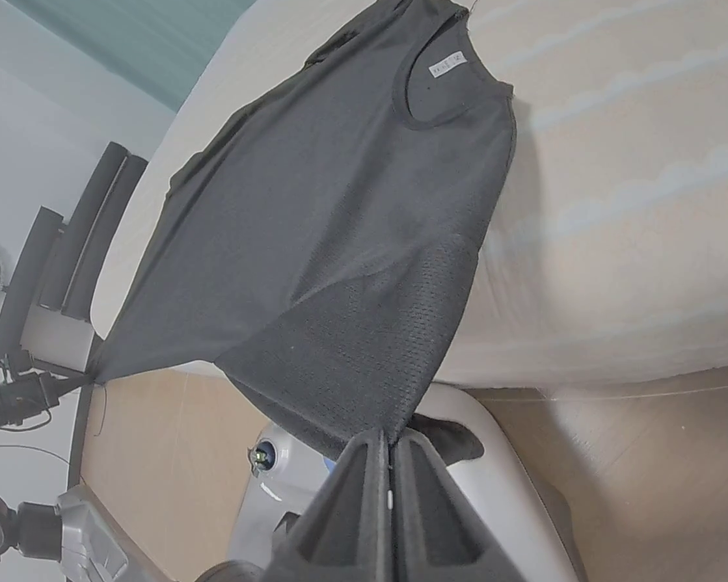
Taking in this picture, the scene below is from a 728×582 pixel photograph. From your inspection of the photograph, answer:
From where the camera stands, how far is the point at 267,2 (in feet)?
3.096

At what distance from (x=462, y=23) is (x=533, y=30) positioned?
80mm

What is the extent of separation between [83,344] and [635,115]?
9.333 ft

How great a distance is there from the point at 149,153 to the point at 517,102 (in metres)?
2.712

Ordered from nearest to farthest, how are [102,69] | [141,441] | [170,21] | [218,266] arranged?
[218,266] < [141,441] < [170,21] < [102,69]

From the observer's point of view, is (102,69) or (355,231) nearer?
(355,231)

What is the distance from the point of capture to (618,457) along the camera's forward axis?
1.288 ft

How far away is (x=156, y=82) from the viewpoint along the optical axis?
1995mm

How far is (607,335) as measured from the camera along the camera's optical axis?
0.538 feet

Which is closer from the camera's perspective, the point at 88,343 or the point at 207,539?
the point at 207,539

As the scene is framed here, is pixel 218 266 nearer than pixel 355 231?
No

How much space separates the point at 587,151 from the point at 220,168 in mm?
461

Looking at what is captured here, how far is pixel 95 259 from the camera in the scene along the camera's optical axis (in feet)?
6.016

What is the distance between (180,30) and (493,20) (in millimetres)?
2308

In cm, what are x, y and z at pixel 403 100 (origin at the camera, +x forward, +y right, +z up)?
(24.4, 3.1, 15.3)

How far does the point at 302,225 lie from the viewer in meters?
0.277

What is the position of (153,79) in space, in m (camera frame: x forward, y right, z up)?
(1.970, -1.588, 1.519)

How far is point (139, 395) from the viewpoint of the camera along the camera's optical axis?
1.440 meters

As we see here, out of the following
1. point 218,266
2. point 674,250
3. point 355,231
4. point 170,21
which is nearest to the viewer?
point 674,250

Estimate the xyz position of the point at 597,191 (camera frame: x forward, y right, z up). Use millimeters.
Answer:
(150, 124, 51)

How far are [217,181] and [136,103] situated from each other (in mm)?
2474

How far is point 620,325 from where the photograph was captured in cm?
15.5

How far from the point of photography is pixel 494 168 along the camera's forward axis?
0.177 metres
